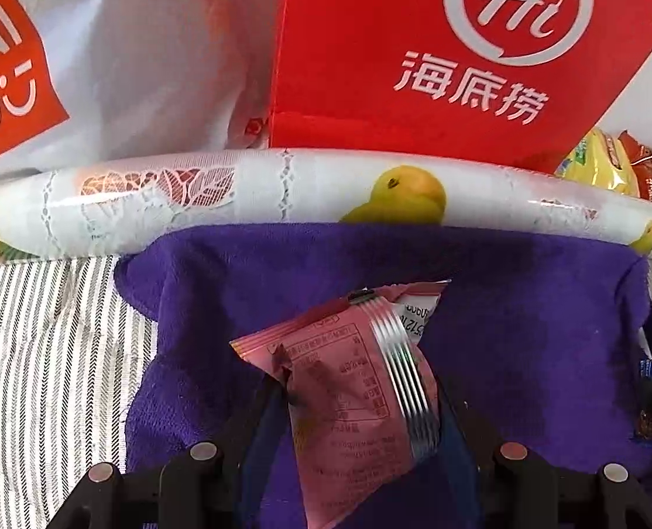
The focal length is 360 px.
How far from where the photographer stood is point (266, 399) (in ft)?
0.314

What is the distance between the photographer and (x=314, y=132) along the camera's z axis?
0.205 metres

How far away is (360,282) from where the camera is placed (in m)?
0.185

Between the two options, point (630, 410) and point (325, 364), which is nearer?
point (325, 364)

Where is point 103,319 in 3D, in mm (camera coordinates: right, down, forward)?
(-122, 27, 168)

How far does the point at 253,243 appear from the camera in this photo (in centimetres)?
16.5

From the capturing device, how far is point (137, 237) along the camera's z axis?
15.7 centimetres

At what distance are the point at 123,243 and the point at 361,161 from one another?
0.406 feet

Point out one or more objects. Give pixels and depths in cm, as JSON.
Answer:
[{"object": "pink snack packet", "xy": [352, 400], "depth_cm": 10.2}]

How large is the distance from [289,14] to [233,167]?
3.09 inches

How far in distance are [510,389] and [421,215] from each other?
11.1 cm

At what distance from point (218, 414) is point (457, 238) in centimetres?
14.9

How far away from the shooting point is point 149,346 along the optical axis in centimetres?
16.6

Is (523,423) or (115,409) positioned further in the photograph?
(523,423)

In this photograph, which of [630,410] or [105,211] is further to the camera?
[630,410]

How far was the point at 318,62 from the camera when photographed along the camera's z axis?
0.540 feet

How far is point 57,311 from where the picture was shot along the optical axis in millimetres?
164

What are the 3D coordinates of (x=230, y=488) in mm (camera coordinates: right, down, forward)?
(-21, 47, 63)
